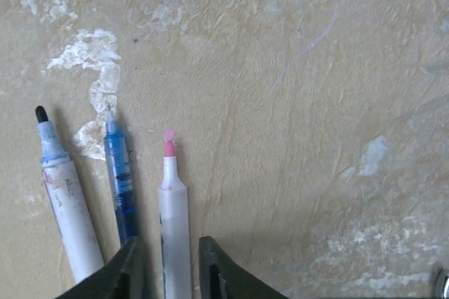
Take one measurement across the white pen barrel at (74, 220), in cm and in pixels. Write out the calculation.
Actual size ≈ 1.4 cm
Opposite edges: (58, 225), (89, 216)
Size in pixels = √((89 − 58)² + (225 − 216)²) = 32 px
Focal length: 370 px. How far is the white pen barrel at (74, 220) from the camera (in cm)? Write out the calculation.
Distance from the camera = focal length × actual size / size in pixels = 370 × 1.4 / 32 = 16.2 cm
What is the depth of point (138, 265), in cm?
12.4
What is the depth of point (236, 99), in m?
0.148
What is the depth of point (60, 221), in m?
0.161
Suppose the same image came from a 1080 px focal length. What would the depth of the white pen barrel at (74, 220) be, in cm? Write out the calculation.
Distance from the camera = focal length × actual size / size in pixels = 1080 × 1.4 / 32 = 47.2 cm
